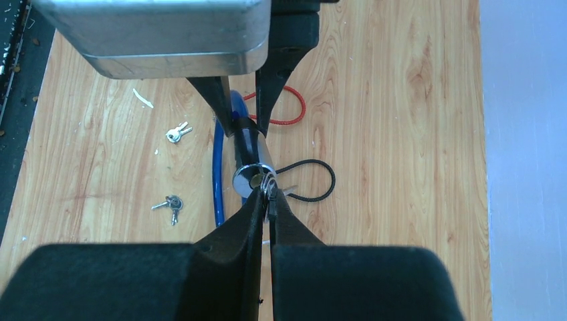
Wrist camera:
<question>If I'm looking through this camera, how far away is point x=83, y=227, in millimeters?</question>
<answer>330</answer>
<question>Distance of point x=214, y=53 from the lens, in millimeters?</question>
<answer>61</answer>
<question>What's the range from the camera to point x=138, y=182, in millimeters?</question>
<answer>355</answer>
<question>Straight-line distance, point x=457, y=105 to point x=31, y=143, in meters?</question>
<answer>0.655</answer>
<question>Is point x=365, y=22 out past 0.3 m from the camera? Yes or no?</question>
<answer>Yes</answer>
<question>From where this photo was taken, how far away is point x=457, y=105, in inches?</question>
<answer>21.0</answer>
